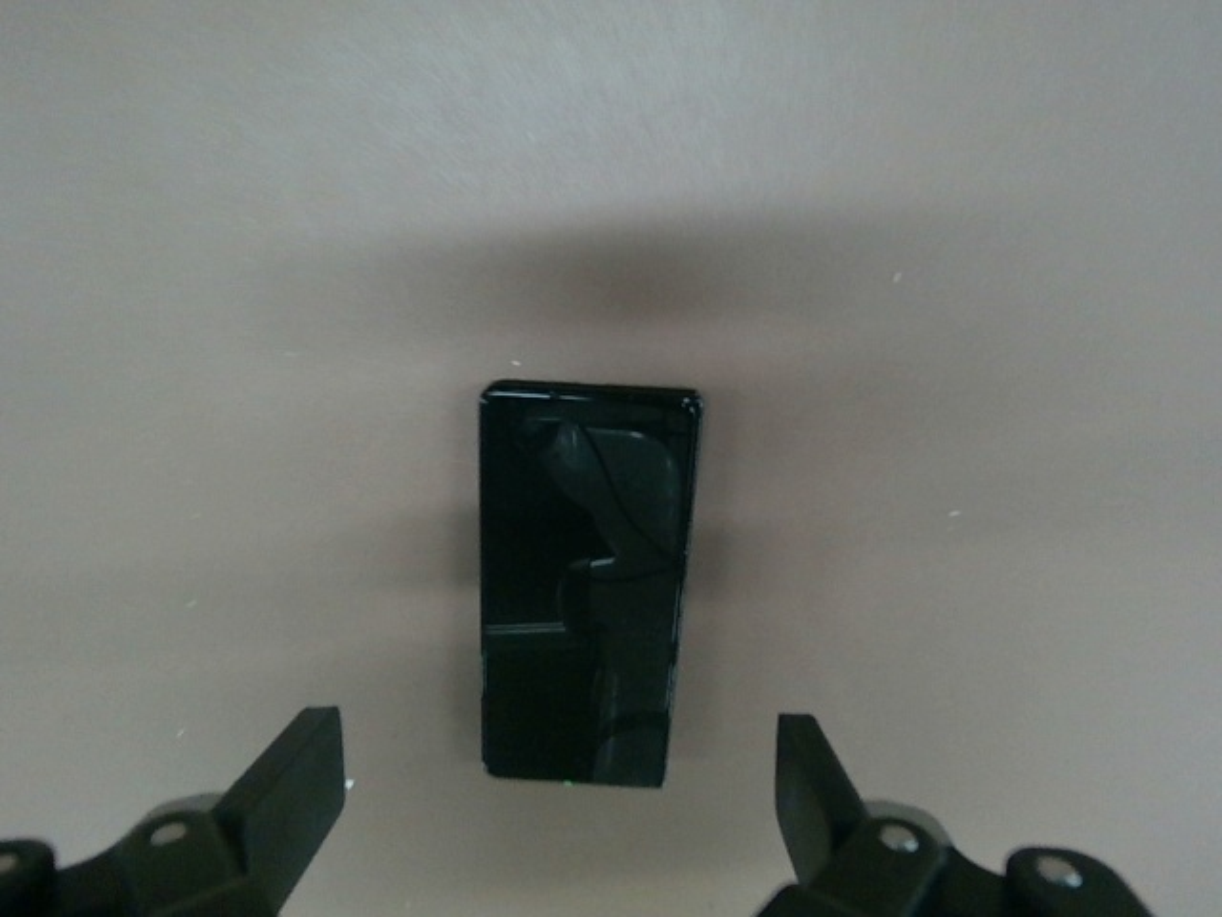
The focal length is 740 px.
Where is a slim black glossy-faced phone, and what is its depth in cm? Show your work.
Position in the image: (587, 467)
Edges: (481, 576), (683, 589)
Span in the image = √((683 - 481)² + (589 - 576)²) = 202 px
Physical span ≈ 6.9 cm
Distance = focal length · physical span / span in the image = 740 · 6.9 / 202 = 25.3 cm
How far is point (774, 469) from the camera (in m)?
0.253
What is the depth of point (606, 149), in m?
0.217
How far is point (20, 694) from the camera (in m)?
0.286
